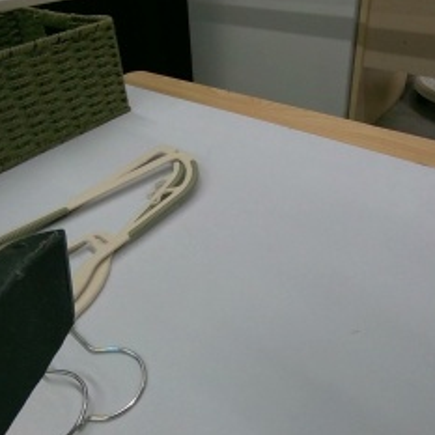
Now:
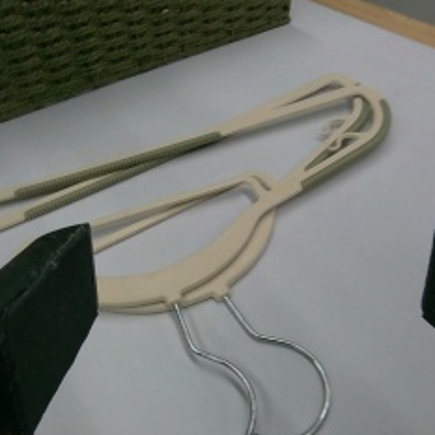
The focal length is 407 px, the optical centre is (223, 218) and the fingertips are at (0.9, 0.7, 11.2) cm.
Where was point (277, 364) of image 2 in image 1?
[109, 367]
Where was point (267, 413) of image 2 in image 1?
[100, 400]
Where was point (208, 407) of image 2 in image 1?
[54, 408]
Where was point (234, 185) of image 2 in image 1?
[79, 246]
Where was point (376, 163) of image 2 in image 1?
[188, 209]
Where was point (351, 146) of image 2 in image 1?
[168, 198]
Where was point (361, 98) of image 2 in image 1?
[178, 161]
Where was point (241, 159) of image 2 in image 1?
[86, 225]
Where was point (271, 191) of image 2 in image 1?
[108, 243]
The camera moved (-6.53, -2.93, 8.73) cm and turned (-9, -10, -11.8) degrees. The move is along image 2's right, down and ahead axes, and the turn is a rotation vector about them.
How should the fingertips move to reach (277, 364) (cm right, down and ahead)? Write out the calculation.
In image 1: (109, 367)
Lens distortion: small
Without the rotation = (109, 367) rotated by (9, 10, 11.8) degrees = (166, 277)
Disparity in x = 166 - 277 = -111 px
Pixels from centre = 166 - 223 = -57 px
Depth = (focal length × move right - pixels from centre × move ahead) / disparity = (407 × (-6.53) - (-57) × 8.73) / (-111) = (-2657.71 - (-497.61)) / (-111) = -2160.1 / (-111) = 19.5 cm
Right of the camera = (x - centre x) × depth / focal length = (277 - 223) × 19.5 / 407 = 2.6 cm
Down from the camera = (y - centre y) × depth / focal length = (364 - 218) × 19.5 / 407 = 7.0 cm
From the fingertips = (right, down, depth) - fingertips = (2.6, 7.0, 19.5) - (0.9, 0.7, 11.2) = (1.7, 6.3, 8.3) cm
Would closing now pinch that exact spot? no
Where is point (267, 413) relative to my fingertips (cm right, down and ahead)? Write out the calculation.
In image 1: (100, 400)
Lens distortion: small
Without the rotation = (100, 400) rotated by (9, 10, 11.8) degrees = (153, 303)
Disparity in x = 153 - 267 = -114 px
Pixels from centre = 153 - 223 = -70 px
Depth = (focal length × move right - pixels from centre × move ahead) / disparity = (407 × (-6.53) - (-70) × 8.73) / (-114) = (-2657.71 - (-611.1)) / (-114) = -2046.61 / (-114) = 18.0 cm
Right of the camera = (x - centre x) × depth / focal length = (267 - 223) × 18.0 / 407 = 1.9 cm
Down from the camera = (y - centre y) × depth / focal length = (413 - 218) × 18.0 / 407 = 8.6 cm
From the fingertips = (right, down, depth) - fingertips = (1.9, 8.6, 18.0) - (0.9, 0.7, 11.2) = (1.0, 7.9, 6.8) cm
Would closing now pinch that exact spot? no
